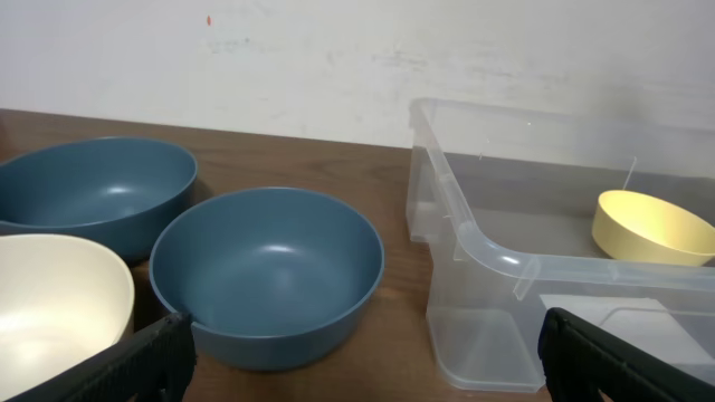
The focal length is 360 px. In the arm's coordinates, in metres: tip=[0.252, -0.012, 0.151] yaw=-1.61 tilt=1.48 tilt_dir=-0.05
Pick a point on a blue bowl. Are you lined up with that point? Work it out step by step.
Blue bowl: at (101, 190)
Where the gripper would land if lowered vertically: below the image
Gap right in the image ~ -0.267 m
Gap up in the image ~ 0.279 m
Image right, in the arm's axes = (cos(yaw), sin(yaw)) = (cos(-1.61), sin(-1.61)) = (-0.039, -0.999)
Image up, in the arm's axes = (-sin(yaw), cos(yaw)) = (0.999, -0.039)
Move = gap right * image right + gap up * image up = -0.267 * (-0.039, -0.999) + 0.279 * (0.999, -0.039) = (0.289, 0.256) m
New position = tip + move = (0.252, -0.012) + (0.289, 0.256) = (0.541, 0.244) m
Distance to move = sqrt(0.289**2 + 0.256**2) = 0.386 m
Lined up (within 0.02 m)? 0.386 >= 0.02, so no
